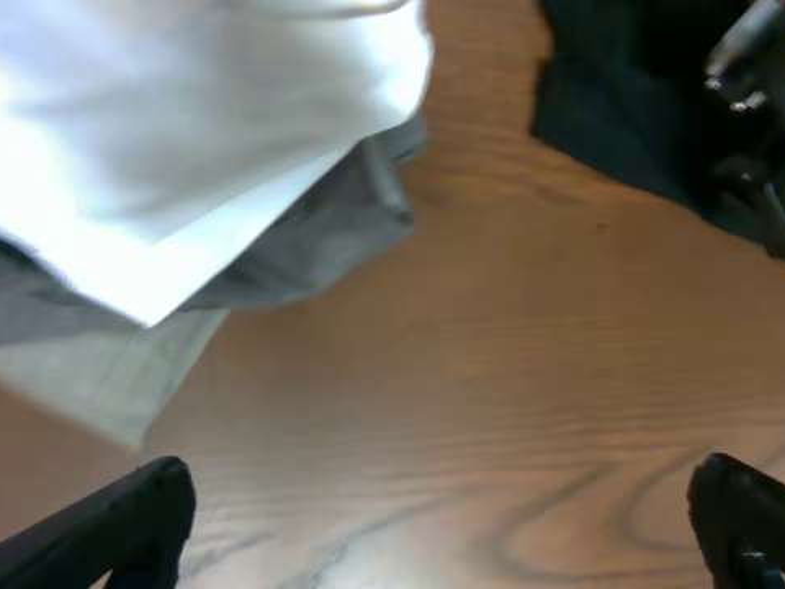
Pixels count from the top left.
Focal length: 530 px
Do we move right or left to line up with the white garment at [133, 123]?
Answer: left
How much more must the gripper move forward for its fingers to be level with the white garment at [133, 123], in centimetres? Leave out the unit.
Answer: 11.8
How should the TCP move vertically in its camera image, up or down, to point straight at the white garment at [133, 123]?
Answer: up
